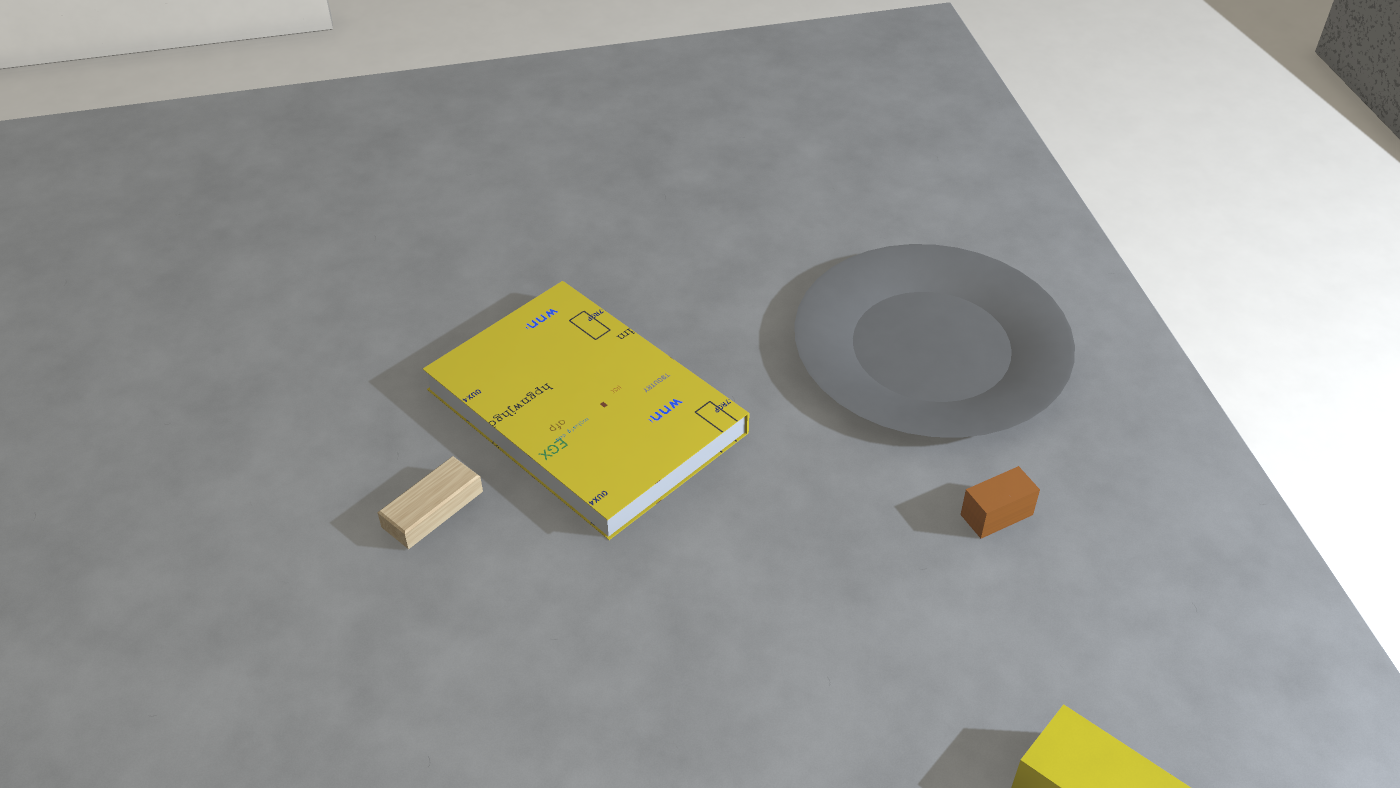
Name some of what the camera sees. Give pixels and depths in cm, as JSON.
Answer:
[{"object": "plate", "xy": [934, 340], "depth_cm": 104.3}]

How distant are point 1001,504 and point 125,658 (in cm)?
56.1

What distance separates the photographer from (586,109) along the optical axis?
125.8cm

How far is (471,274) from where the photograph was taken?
110.2cm

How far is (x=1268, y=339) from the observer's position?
2.047 metres

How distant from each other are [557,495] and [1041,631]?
0.330 metres

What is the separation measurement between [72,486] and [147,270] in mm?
224

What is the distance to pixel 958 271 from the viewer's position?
1087 mm

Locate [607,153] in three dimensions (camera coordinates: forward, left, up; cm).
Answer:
(121.2, 8.1, 21.1)

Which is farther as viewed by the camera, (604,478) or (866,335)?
(866,335)

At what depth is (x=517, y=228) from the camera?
1.141m

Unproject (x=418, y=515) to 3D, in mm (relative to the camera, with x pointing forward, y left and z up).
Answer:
(909, 185, -80)

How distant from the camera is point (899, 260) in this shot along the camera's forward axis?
1.094 meters

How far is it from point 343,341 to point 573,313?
17.7 cm

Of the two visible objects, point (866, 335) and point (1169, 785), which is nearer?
point (1169, 785)

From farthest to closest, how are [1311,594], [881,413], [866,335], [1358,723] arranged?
[866,335]
[881,413]
[1311,594]
[1358,723]

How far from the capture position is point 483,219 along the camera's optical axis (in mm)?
1149

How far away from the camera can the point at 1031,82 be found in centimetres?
250.9
